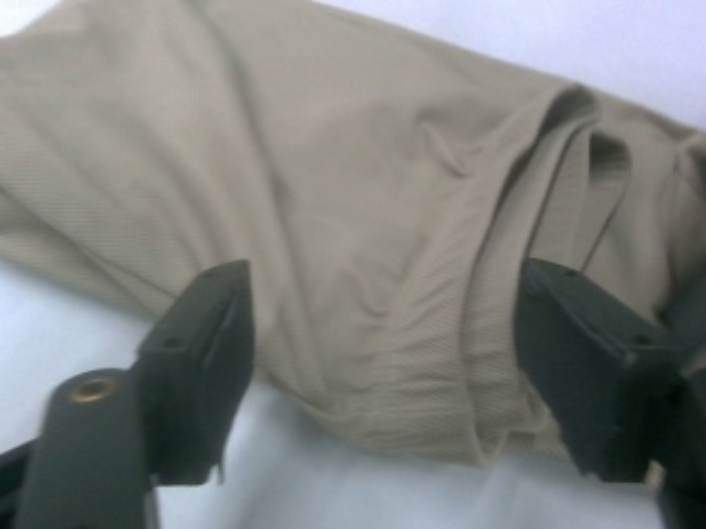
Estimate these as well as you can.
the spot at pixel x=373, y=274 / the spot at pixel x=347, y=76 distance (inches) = 3.9
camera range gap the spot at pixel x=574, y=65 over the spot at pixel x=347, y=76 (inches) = 1.7
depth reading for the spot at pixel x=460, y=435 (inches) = 4.1
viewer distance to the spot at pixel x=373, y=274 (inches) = 5.5
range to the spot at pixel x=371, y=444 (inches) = 4.6
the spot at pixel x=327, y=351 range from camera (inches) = 4.8
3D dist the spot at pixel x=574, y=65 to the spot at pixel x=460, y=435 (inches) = 8.3
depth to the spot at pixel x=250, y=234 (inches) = 5.4
